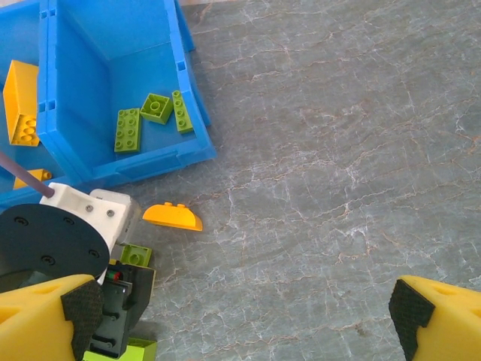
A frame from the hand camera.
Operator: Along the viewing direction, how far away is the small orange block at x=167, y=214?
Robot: 0.331 meters
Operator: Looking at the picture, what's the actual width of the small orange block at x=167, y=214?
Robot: 0.024 meters
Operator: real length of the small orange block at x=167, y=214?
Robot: 0.062 meters
